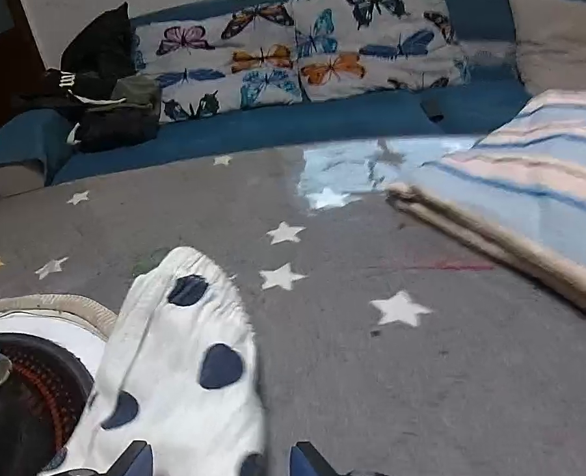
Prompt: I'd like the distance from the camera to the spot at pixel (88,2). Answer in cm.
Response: 184.8

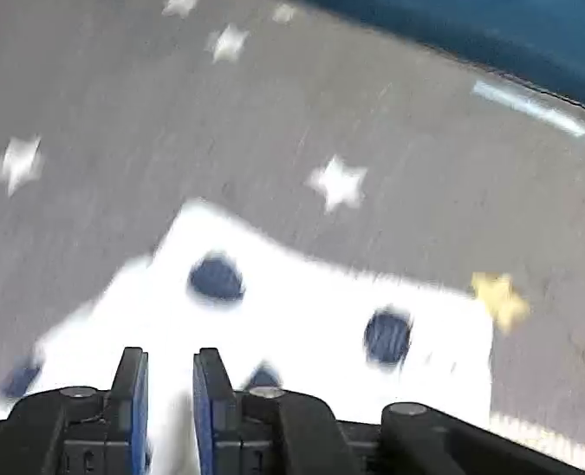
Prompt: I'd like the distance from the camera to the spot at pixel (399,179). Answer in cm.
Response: 28.9

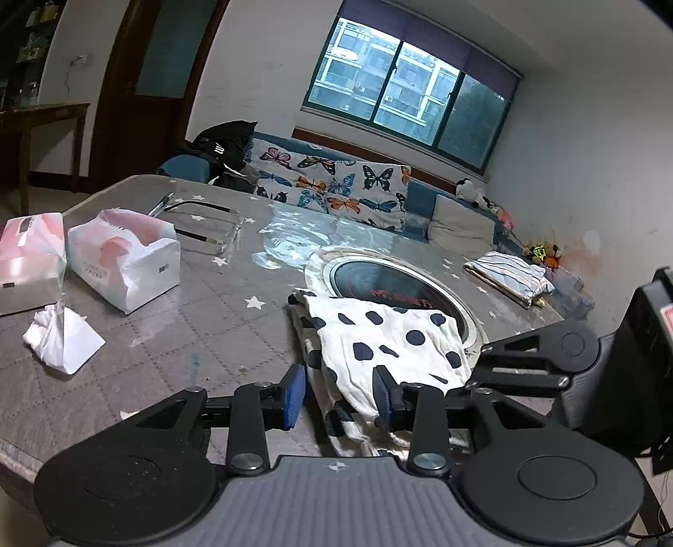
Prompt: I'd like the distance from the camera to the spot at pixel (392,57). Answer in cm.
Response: 234.9

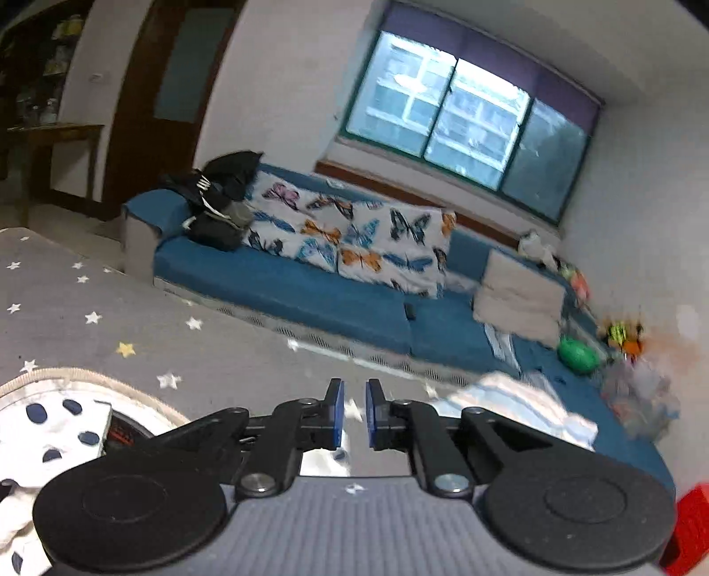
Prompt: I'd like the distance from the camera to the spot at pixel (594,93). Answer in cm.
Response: 181.9

